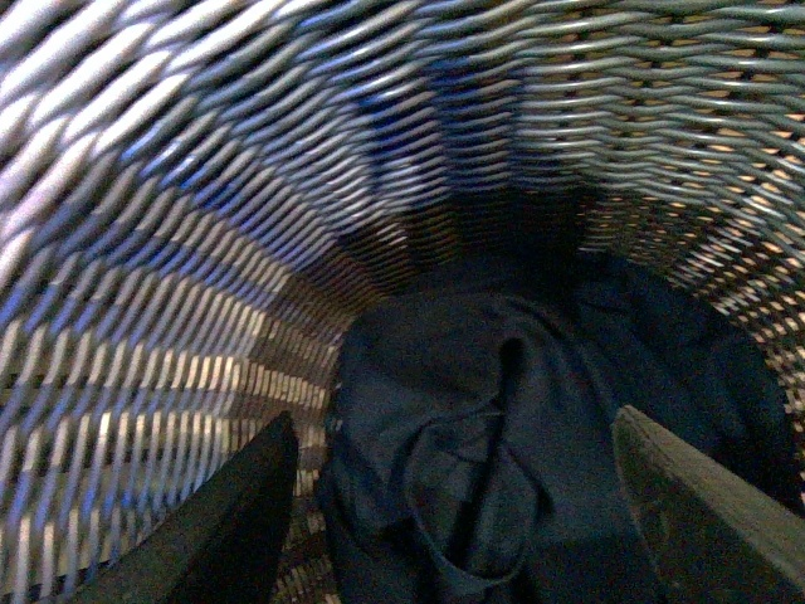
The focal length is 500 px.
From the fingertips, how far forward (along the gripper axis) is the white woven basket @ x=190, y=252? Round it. 0.11 meters.
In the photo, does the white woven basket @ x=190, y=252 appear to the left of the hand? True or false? True.
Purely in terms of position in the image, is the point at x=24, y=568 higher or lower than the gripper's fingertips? In the image, the point at x=24, y=568 appears lower than the gripper's fingertips.
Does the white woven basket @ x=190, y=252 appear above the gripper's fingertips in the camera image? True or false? True.
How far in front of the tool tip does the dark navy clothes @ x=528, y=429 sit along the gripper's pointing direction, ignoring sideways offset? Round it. Close to 0.10 meters.
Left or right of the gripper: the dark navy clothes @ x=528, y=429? Going by the photo, right.
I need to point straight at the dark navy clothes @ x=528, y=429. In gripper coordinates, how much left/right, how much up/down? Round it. It's 0.05 meters to the right and 0.10 meters down in the gripper's frame.
